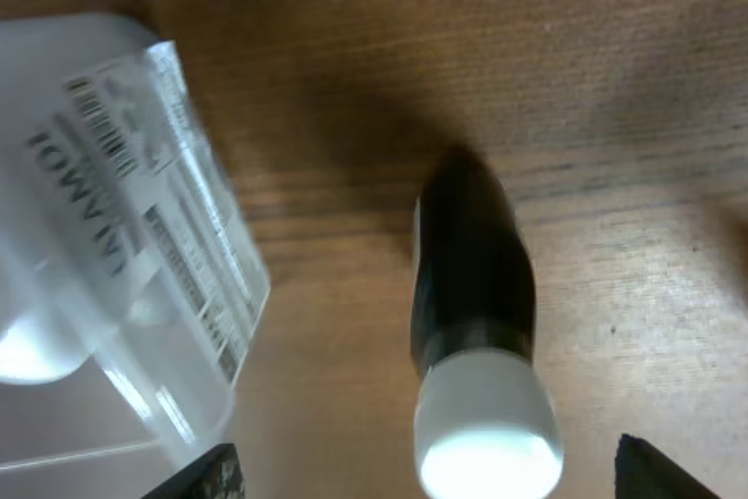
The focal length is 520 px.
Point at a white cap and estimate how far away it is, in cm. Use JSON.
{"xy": [488, 452], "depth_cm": 9.8}
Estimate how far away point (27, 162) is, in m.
0.099
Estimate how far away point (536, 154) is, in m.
0.180
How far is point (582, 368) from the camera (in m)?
0.233
